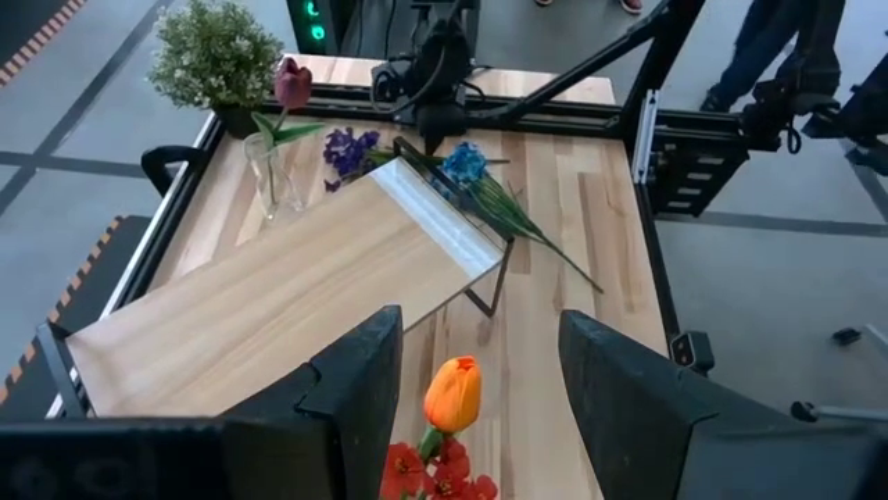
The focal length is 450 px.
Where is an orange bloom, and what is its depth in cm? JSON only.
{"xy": [451, 407], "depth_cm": 29.0}
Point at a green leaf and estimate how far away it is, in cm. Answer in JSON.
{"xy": [294, 132], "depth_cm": 51.7}
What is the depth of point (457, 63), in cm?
52.3
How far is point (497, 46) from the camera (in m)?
2.45
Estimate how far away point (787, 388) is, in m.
1.43
